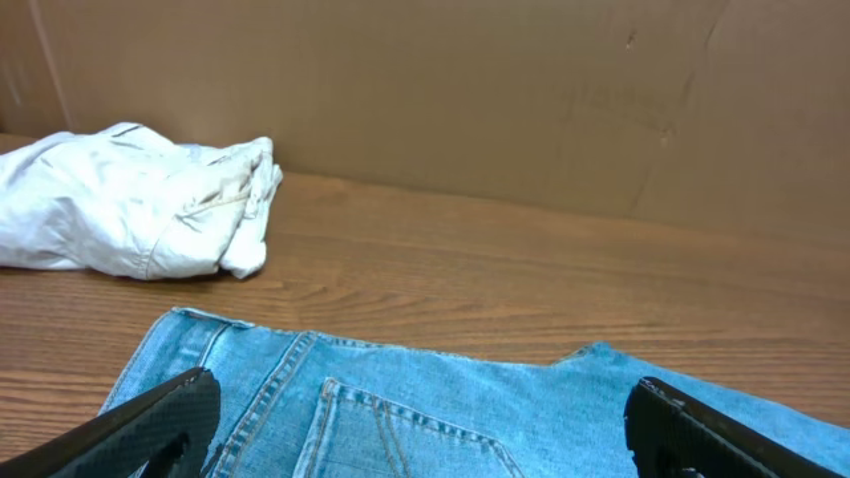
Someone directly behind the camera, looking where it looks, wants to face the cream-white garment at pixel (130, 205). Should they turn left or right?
left
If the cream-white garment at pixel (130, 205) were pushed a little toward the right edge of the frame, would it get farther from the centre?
no
